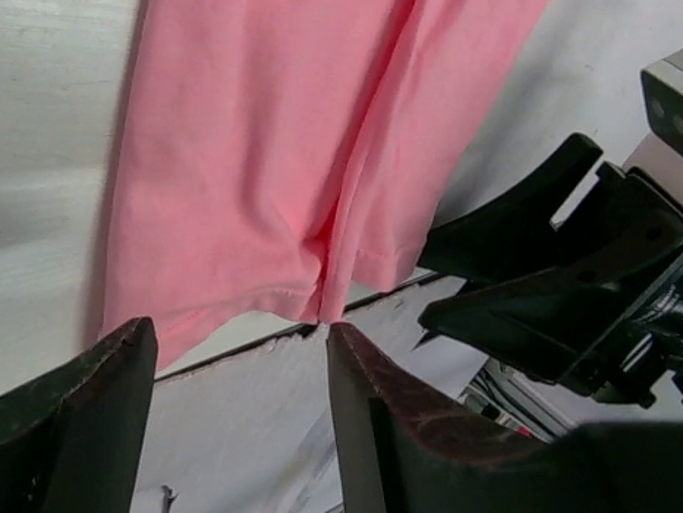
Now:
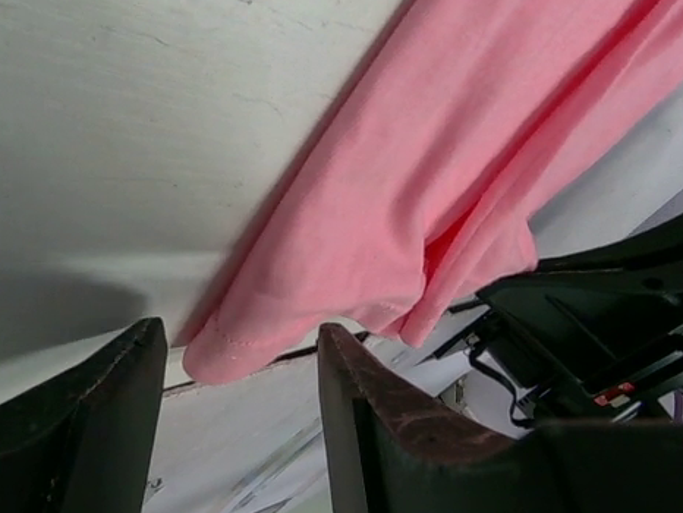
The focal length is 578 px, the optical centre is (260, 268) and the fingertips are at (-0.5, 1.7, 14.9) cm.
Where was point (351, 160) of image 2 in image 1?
[150, 179]
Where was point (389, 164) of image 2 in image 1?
[201, 173]
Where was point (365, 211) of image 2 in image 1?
[204, 215]
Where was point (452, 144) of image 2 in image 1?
[262, 142]
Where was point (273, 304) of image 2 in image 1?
[139, 309]
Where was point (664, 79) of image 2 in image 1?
[507, 35]
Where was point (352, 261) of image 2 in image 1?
[211, 260]
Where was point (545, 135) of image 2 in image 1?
[377, 112]
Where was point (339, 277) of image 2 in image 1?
[199, 276]
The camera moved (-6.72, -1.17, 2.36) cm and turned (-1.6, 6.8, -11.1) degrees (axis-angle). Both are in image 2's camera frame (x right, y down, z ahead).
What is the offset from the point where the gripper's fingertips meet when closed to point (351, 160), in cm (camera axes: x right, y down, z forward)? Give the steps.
Same point in image 1: (150, 179)
Lens distortion: small
Without the rotation = (150, 179) rotated by (1.6, -6.8, 11.1) degrees = (98, 133)
Disparity in x = 98 - 351 = -253 px
Pixels from centre = 98 - 260 = -162 px
Depth = (focal length * move right - pixels from centre * move ahead) / disparity = (578 * (-6.72) - (-162) * 2.36) / (-253) = (-3884.16 - (-382.32)) / (-253) = -3501.84 / (-253) = 13.8 cm
Right of the camera = (x - centre x) * depth / focal length = (351 - 260) * 13.8 / 578 = 2.2 cm
Down from the camera = (y - centre y) * depth / focal length = (160 - 268) * 13.8 / 578 = -2.6 cm
Offset = (right, down, depth) - fingertips = (2.2, -2.6, 13.8) - (-0.5, 1.7, 14.9) = (2.7, -4.3, -1.1) cm
Between the fingers? no
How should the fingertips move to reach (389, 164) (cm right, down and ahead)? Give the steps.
Same point in image 1: (201, 173)
Lens distortion: small
Without the rotation = (201, 173) rotated by (1.6, -6.8, 11.1) degrees = (152, 138)
Disparity in x = 152 - 389 = -237 px
Pixels from centre = 152 - 260 = -108 px
Depth = (focal length * move right - pixels from centre * move ahead) / disparity = (578 * (-6.72) - (-108) * 2.36) / (-237) = (-3884.16 - (-254.88)) / (-237) = -3629.28 / (-237) = 15.3 cm
Right of the camera = (x - centre x) * depth / focal length = (389 - 260) * 15.3 / 578 = 3.4 cm
Down from the camera = (y - centre y) * depth / focal length = (164 - 268) * 15.3 / 578 = -2.8 cm
Offset = (right, down, depth) - fingertips = (3.4, -2.8, 15.3) - (-0.5, 1.7, 14.9) = (3.9, -4.5, 0.4) cm
Between the fingers? no
